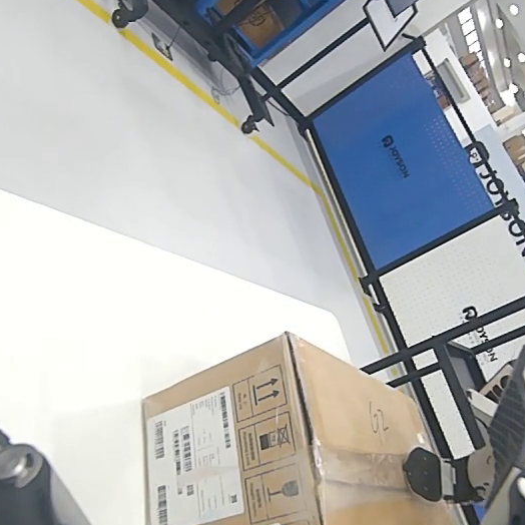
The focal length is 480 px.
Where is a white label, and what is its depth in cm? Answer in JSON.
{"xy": [191, 454], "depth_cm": 39.0}
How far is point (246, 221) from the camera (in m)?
2.382
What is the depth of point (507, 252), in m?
3.066
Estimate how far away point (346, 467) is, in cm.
36.3
